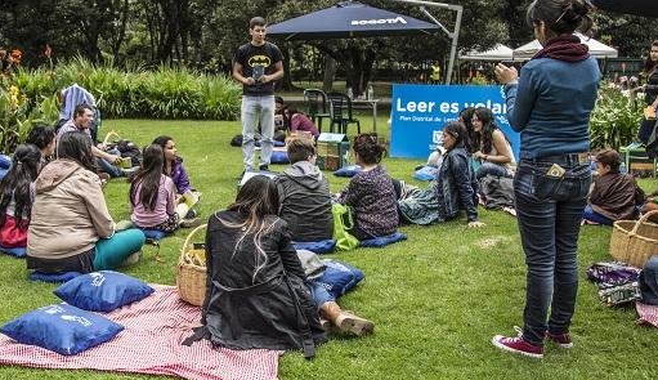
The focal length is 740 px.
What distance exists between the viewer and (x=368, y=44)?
20.0 m

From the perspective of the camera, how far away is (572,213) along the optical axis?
3.81 m

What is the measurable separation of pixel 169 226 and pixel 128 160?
3650mm

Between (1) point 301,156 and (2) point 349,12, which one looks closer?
(1) point 301,156

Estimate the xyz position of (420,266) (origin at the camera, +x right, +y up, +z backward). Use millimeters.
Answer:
(720, -598, -5828)

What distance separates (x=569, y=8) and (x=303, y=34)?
984 cm

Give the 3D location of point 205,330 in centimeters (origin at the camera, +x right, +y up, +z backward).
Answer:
(-71, -81, -426)

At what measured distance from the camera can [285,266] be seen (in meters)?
4.30

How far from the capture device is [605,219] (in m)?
7.11

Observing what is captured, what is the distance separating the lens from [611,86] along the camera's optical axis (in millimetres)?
15398

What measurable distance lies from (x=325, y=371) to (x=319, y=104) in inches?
473

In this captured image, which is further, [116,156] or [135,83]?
[135,83]

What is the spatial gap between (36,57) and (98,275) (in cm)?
2715

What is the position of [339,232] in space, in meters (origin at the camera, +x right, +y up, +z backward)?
(0.09, -0.36, -6.35)

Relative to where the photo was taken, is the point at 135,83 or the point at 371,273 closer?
the point at 371,273

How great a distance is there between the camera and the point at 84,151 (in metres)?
5.53

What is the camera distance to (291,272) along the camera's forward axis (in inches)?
170

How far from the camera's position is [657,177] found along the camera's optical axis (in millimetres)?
9611

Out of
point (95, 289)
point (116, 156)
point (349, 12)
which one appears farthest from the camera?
point (349, 12)

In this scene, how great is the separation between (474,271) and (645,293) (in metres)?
1.28

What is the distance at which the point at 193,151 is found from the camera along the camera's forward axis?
12170 millimetres

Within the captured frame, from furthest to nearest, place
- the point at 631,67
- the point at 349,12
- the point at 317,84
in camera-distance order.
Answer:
the point at 317,84 > the point at 631,67 > the point at 349,12

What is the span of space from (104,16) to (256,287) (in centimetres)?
3021
